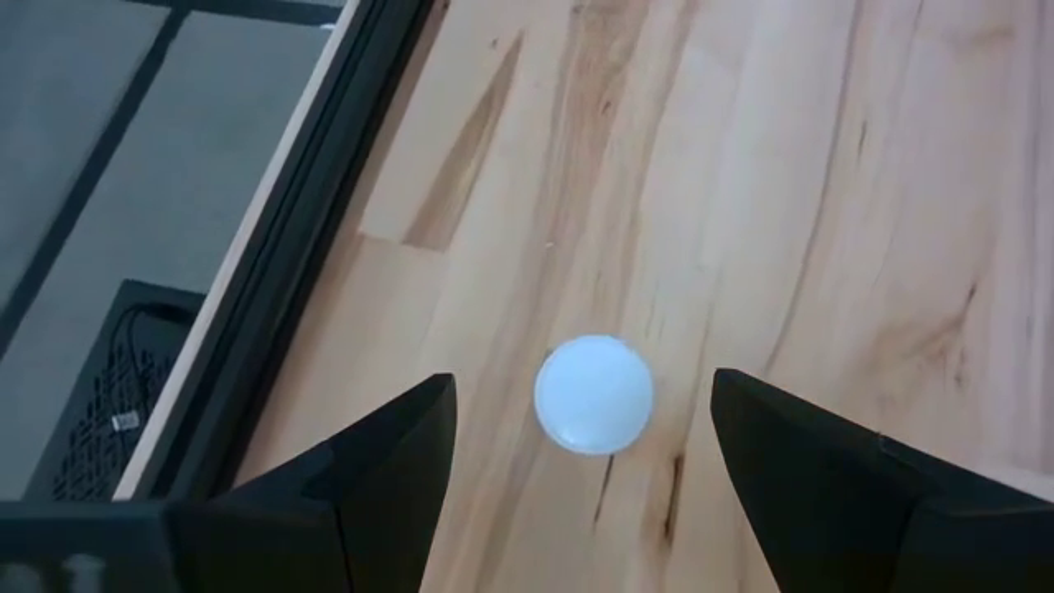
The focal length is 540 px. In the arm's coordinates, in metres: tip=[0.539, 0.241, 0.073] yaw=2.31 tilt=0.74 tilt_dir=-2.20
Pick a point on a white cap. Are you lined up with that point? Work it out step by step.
White cap: pixel (595, 396)
Going straight down, the gripper lands at: (583, 397)
Offset right in the picture: about 0.002 m
Offset up in the picture: about 0.001 m
Picture right, in the arm's axes = (cos(yaw), sin(yaw)) = (cos(2.31), sin(2.31)) = (-0.674, 0.739)
Picture up, in the arm's axes = (-sin(yaw), cos(yaw)) = (-0.739, -0.674)
Move = offset right * picture right + offset up * picture up = 0.002 * (-0.674, 0.739) + 0.001 * (-0.739, -0.674) = (-0.002, 0.001) m
New position = tip + move = (0.539, 0.241) + (-0.002, 0.001) = (0.537, 0.242) m
Distance to move = sqrt((-0.002)^2 + 0.001^2) = 0.002 m
Lined up (within 0.02 m)? 0.002 < 0.02, so yes
